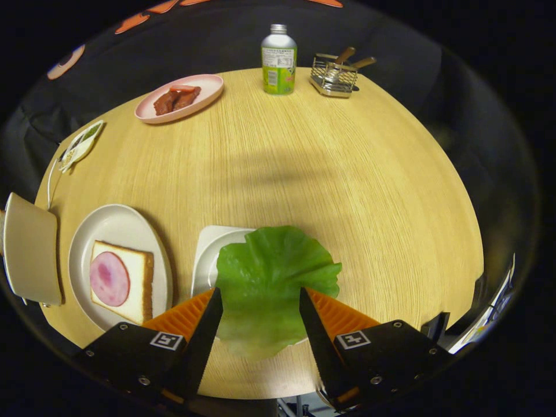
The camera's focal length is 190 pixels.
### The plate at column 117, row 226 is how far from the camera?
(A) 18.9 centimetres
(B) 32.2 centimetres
(A)

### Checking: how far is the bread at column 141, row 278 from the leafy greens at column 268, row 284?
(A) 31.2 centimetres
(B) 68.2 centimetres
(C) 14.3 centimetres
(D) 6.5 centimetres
(C)

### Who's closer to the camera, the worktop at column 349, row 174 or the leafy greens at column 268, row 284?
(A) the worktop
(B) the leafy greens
(B)

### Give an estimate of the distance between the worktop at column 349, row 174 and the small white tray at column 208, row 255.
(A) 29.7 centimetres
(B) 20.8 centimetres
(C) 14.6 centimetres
(B)

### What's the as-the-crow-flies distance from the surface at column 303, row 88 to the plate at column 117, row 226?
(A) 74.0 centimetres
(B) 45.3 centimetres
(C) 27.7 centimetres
(B)

